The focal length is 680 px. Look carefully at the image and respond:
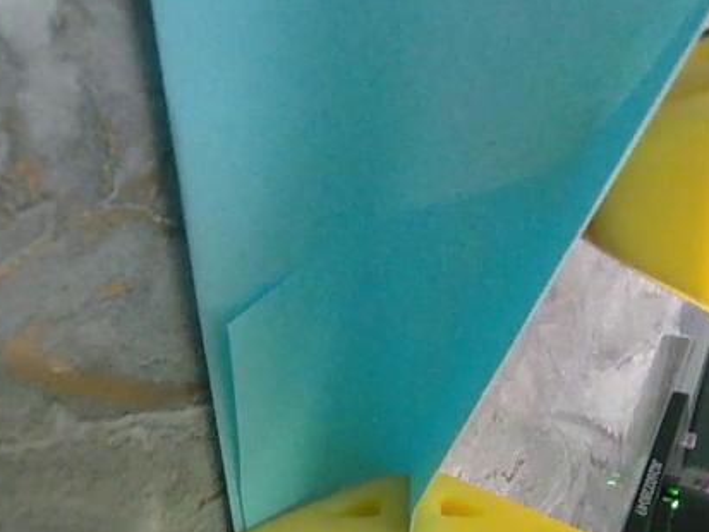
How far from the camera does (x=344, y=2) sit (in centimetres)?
6.1

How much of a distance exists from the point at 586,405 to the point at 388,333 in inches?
6.62

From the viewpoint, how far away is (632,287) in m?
0.26

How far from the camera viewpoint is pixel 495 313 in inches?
2.79

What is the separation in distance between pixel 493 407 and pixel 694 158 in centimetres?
8.9

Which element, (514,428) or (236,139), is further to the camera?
(514,428)

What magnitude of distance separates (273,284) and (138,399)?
0.055 feet

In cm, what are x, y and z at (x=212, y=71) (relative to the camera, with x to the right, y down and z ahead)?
(-1.2, -1.7, 5.9)

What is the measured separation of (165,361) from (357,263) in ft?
0.07

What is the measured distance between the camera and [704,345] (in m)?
0.54

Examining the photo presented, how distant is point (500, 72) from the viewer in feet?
0.20

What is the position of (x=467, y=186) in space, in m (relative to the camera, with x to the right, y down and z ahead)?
(0.011, -0.008, 0.067)

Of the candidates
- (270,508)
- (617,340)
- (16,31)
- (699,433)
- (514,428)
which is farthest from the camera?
(699,433)

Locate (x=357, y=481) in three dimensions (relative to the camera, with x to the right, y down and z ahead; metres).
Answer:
(0.001, 0.026, 0.083)

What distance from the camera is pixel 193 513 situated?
72mm

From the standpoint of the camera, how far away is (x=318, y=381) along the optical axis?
0.07 m

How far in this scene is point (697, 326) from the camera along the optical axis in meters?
0.49

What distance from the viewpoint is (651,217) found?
7.0cm

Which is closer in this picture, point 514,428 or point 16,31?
point 16,31

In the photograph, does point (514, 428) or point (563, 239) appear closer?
point (563, 239)

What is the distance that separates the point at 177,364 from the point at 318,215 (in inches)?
0.80

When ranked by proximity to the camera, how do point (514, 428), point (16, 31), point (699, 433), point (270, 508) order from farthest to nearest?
point (699, 433) > point (514, 428) > point (270, 508) > point (16, 31)
